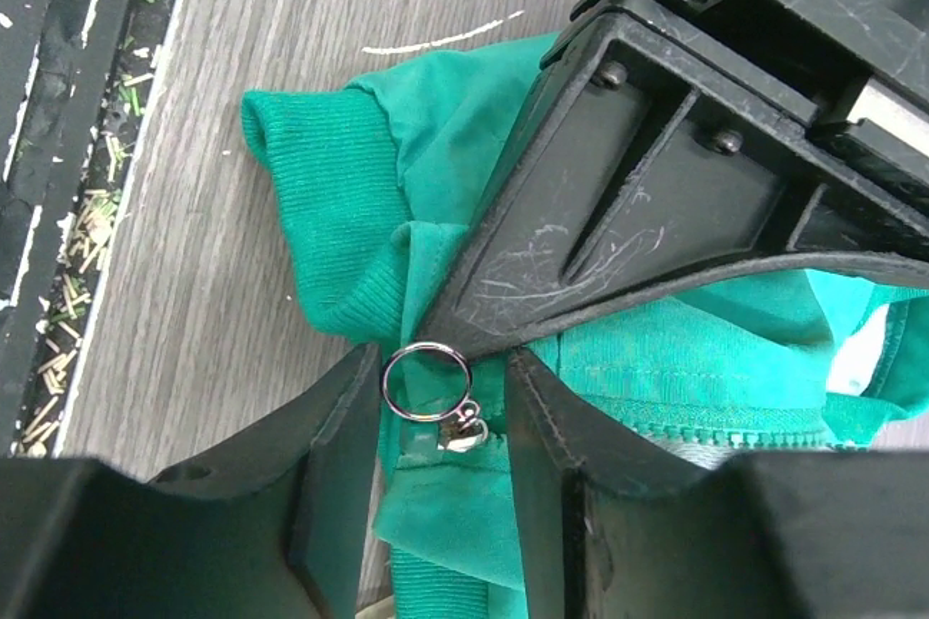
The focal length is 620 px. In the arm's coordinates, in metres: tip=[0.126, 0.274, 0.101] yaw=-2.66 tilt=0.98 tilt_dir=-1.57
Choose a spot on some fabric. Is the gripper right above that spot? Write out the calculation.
Fabric: pixel (702, 367)
Where the gripper would land: (302, 323)
Offset right in the image: about 0.050 m
Offset up in the image: about -0.003 m
Image right, in the arm's axes = (cos(yaw), sin(yaw)) = (cos(-2.66), sin(-2.66)) = (-0.886, -0.463)
Image up, in the arm's axes = (-sin(yaw), cos(yaw)) = (0.463, -0.886)
Move = offset right * image right + offset up * image up = 0.050 * (-0.886, -0.463) + (-0.003) * (0.463, -0.886) = (-0.046, -0.020) m
Target = tip + move = (0.126, 0.274) + (-0.046, -0.020) = (0.080, 0.254) m
Distance to move = sqrt((-0.046)^2 + (-0.020)^2) = 0.050 m
Lined up (within 0.02 m)? 0.050 >= 0.02, so no
